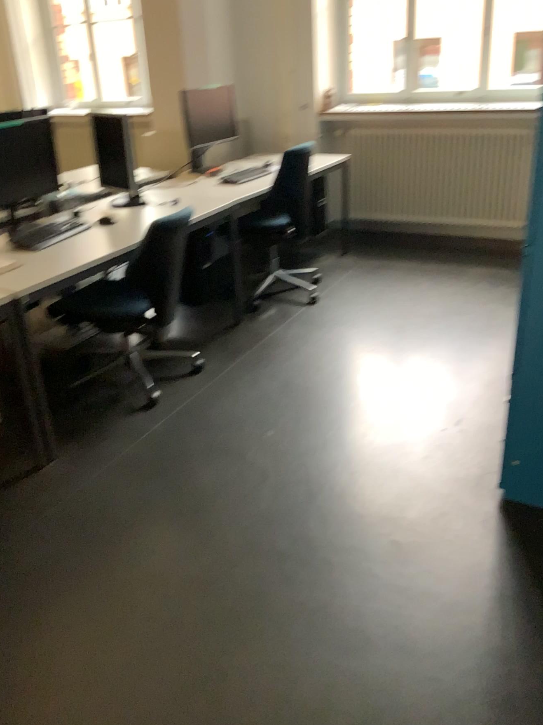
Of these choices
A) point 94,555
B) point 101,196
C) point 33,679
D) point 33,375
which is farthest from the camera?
point 101,196

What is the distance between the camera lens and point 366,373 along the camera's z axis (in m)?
3.20

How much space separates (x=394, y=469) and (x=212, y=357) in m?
1.30

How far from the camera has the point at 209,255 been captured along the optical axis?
12.5 ft

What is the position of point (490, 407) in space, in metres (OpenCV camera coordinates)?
(0.94, 0.19, 2.87)

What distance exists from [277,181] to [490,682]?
3.04 m

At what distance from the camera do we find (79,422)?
9.55 ft

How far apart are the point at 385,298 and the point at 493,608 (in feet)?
7.95

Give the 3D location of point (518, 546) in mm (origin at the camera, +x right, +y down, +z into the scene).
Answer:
(774, 576, 2098)

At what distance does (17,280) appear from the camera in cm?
242

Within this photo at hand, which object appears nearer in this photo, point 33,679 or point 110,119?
point 33,679

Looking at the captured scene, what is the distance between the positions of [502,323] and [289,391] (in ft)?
4.39

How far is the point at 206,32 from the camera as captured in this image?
15.0 ft

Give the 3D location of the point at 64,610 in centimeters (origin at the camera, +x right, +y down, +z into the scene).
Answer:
(-60, 72, 193)

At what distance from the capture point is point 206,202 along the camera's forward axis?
3334 mm

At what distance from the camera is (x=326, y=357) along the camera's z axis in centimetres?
337

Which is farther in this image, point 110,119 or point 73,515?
point 110,119

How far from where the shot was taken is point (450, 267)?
14.7 ft

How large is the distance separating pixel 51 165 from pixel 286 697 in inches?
99.2

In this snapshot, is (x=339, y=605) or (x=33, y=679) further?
(x=339, y=605)

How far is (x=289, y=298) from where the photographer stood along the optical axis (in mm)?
4119

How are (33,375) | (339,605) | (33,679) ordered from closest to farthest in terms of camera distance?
(33,679) → (339,605) → (33,375)

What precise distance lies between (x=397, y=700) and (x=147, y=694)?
0.63 meters
